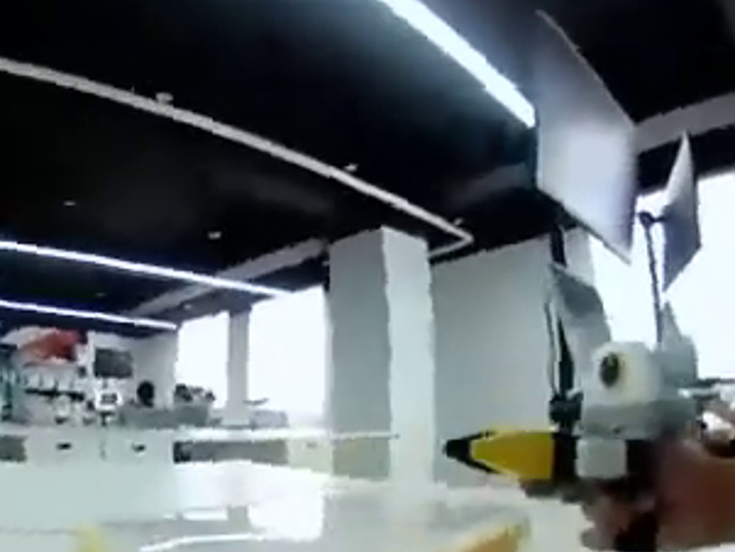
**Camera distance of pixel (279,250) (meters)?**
5.166

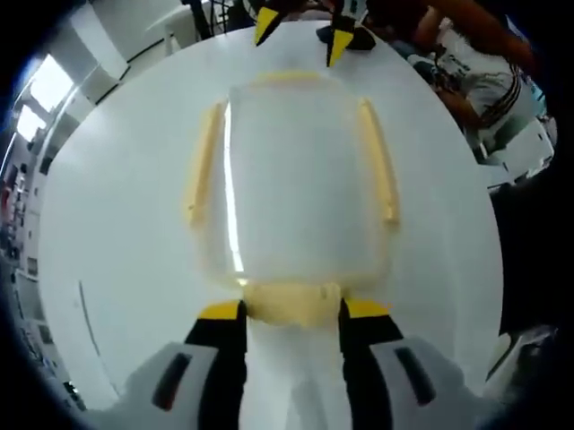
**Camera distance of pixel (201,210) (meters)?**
0.140

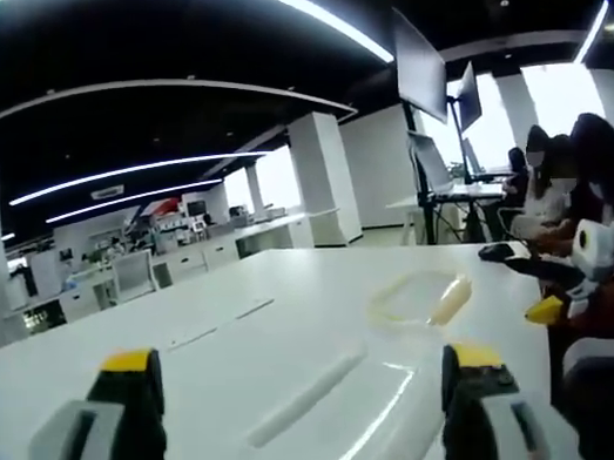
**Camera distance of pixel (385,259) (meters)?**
0.708

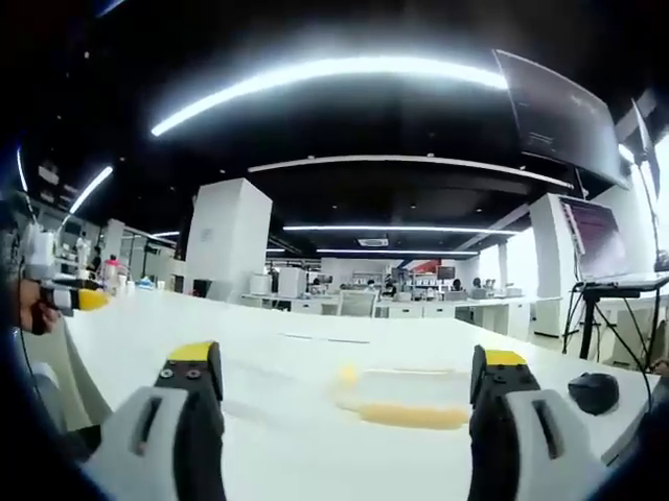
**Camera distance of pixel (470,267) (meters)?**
5.166

